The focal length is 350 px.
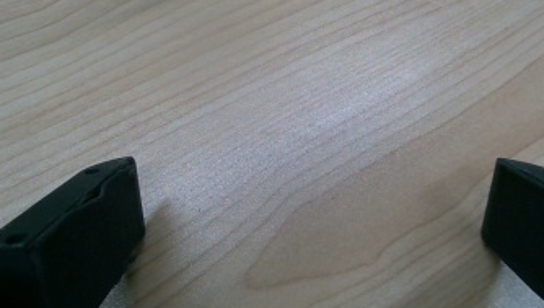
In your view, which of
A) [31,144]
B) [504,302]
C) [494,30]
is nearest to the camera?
[504,302]

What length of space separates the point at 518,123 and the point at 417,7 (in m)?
0.057

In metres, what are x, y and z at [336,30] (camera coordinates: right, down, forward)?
(0.024, -0.046, 0.129)

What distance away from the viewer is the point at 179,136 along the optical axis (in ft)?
0.361

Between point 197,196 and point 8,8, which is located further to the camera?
point 8,8

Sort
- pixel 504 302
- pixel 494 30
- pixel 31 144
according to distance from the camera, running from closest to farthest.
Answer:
1. pixel 504 302
2. pixel 31 144
3. pixel 494 30

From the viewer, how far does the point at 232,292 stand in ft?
0.296

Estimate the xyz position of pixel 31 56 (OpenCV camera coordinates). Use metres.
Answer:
(-0.085, -0.035, 0.124)

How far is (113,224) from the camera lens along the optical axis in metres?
0.074

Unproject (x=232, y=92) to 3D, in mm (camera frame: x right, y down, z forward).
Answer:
(-13, -21, 117)

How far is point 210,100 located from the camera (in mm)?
116

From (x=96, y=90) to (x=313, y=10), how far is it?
83 mm

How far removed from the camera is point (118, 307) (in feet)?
0.292

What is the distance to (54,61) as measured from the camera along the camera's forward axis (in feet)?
0.404

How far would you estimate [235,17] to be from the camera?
0.132 m

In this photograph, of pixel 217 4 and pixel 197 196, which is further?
pixel 217 4

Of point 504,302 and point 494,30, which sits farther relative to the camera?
point 494,30

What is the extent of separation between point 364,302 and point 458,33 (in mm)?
102

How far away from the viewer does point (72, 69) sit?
0.122m

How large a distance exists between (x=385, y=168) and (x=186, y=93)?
0.223 ft

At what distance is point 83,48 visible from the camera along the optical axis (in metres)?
0.126

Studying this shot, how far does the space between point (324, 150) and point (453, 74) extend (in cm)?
5.5

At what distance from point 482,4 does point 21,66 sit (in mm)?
173
